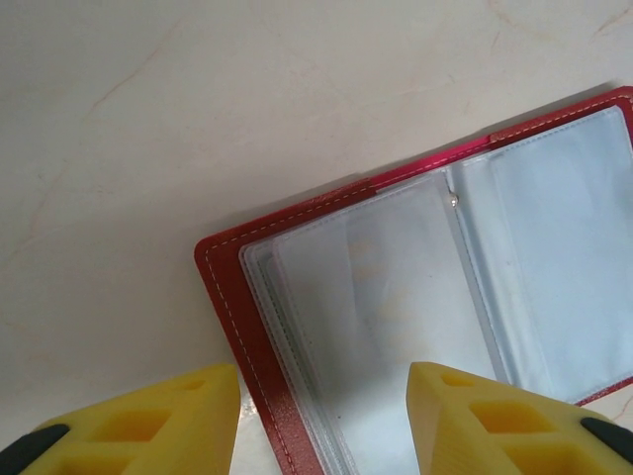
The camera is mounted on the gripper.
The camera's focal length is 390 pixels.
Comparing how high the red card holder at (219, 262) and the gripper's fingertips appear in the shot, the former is higher.
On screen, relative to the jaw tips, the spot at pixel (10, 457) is lower.
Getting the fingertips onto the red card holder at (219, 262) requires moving 3.1 cm to the left, 1.4 cm up and 3.3 cm forward.
